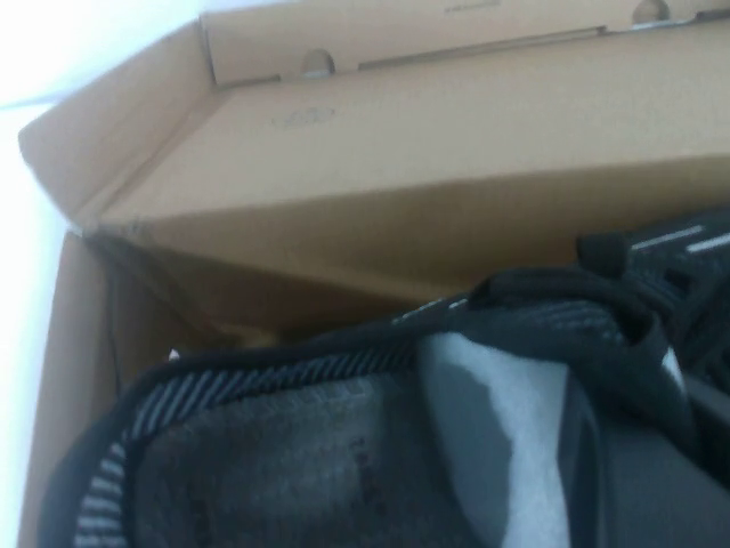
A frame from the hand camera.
Query: Which is farther out, the spot at pixel 258,257 or the spot at pixel 294,80?
Result: The spot at pixel 294,80.
Query: Which object lies further away from the lens, the spot at pixel 364,185 or the spot at pixel 564,79?
Result: The spot at pixel 564,79.
Query: Distance between the spot at pixel 274,25 and the spot at pixel 294,80 please
Measure in cm.
Result: 3.6 centimetres.
Query: depth check: the spot at pixel 274,25 beyond the spot at pixel 428,293? Yes or no?
Result: Yes.
Query: What's the camera depth reading for the spot at pixel 59,129, in cm?
Result: 26.9 centimetres.
